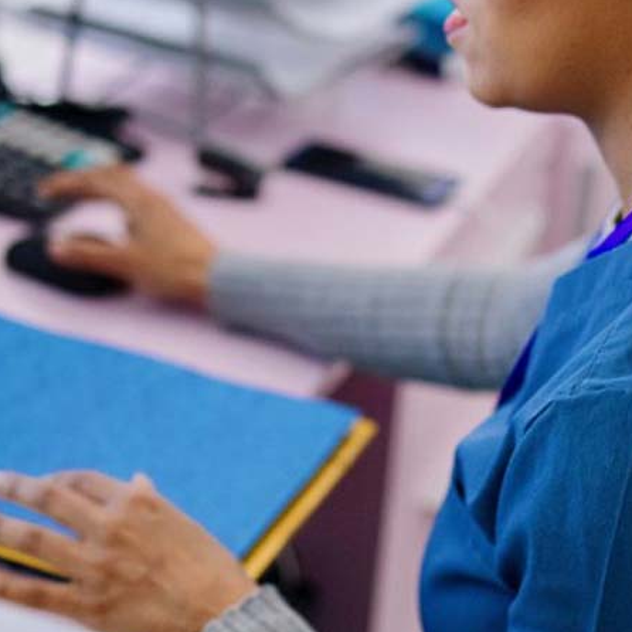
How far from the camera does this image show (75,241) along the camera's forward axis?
1.35 m

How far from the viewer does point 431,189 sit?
5.39 feet

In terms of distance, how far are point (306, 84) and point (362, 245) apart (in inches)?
9.5

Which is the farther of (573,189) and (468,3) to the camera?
(573,189)

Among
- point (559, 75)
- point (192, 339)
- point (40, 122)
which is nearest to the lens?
point (559, 75)

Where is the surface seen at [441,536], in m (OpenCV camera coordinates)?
(0.08, 0.14, 0.99)

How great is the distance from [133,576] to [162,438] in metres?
0.21

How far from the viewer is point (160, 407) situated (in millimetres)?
1176

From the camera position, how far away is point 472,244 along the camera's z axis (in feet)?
5.81

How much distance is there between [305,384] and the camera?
1.29 m

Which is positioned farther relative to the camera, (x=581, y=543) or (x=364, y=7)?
(x=364, y=7)

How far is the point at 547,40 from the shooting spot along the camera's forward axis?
904 millimetres

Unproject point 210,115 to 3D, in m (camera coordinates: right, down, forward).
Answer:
(-0.12, -0.23, 1.78)

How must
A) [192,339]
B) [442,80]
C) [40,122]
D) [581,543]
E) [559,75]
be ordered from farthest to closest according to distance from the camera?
[442,80] → [40,122] → [192,339] → [559,75] → [581,543]

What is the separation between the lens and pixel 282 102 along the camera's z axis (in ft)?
5.95

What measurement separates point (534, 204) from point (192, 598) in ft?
4.20

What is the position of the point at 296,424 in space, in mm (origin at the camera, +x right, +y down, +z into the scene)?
(-14, 82, 1178)

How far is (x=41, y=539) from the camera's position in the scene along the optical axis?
0.95 m

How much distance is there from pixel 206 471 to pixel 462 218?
24.6 inches

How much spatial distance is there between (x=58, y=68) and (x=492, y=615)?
112 cm

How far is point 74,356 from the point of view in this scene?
4.04 feet

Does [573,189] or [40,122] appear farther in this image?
[573,189]

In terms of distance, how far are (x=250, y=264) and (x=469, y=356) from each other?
0.21m
